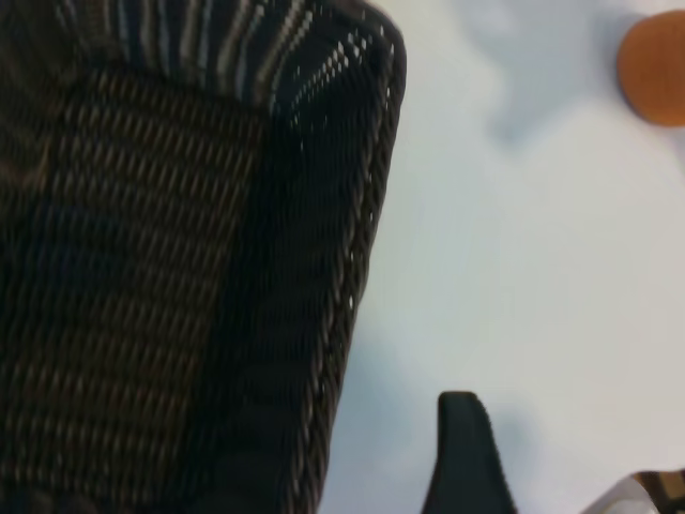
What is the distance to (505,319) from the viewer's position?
1.153ft

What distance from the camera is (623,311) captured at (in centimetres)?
38.0

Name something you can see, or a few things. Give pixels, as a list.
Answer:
- orange (653,67)
- basket wall (353,268)

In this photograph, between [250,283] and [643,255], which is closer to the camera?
[250,283]

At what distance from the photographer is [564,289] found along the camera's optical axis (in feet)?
1.21

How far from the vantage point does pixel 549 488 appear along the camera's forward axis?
34.9 cm

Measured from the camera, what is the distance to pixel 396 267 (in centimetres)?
33.2

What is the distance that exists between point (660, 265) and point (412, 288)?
19.3 cm

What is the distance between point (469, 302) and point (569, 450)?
0.380 ft

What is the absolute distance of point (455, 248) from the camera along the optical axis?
1.137 feet

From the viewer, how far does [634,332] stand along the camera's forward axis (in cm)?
38.1

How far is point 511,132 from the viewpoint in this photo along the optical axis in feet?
1.22

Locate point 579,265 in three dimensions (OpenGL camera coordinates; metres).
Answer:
(0.156, -0.014, -0.376)

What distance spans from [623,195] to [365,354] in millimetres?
223

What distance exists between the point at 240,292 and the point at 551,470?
0.23 metres

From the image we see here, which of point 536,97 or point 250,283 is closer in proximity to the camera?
point 250,283

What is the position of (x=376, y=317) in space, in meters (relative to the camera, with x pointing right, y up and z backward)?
(0.016, -0.043, -0.323)
